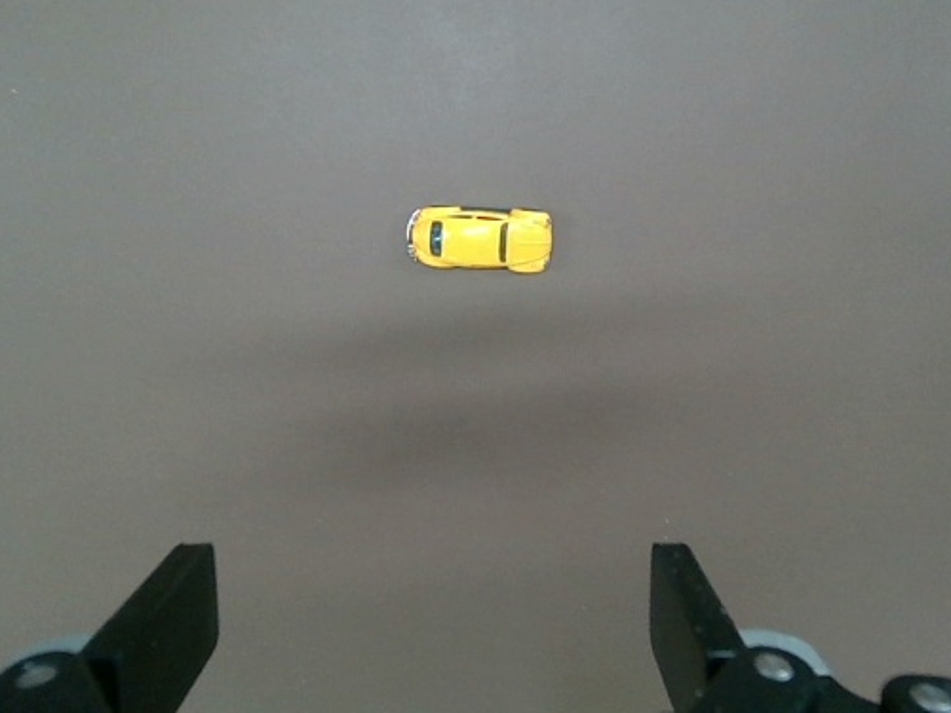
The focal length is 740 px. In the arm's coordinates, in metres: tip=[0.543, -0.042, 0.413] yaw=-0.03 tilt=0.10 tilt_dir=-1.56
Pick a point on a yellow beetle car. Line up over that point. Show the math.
Yellow beetle car: pixel (446, 234)
Spot straight below the gripper: (467, 264)
Error right in the image ≈ -0.016 m
Error up in the image ≈ 0.023 m
Image right, in the arm's axes = (cos(yaw), sin(yaw)) = (cos(-0.03), sin(-0.03)) = (1.000, -0.030)
Image up, in the arm's axes = (-sin(yaw), cos(yaw)) = (0.030, 1.000)
Move = error right × image right + error up × image up = -0.016 × (1.000, -0.030) + 0.023 × (0.030, 1.000) = (-0.015, 0.023) m
Target = tip + move = (0.543, -0.042) + (-0.015, 0.023) = (0.528, -0.019) m
Length of the move = √((-0.015)² + 0.023²) = 0.027 m
Lined up to begin with (within 0.02 m)? 0.027 ≥ 0.02, so no
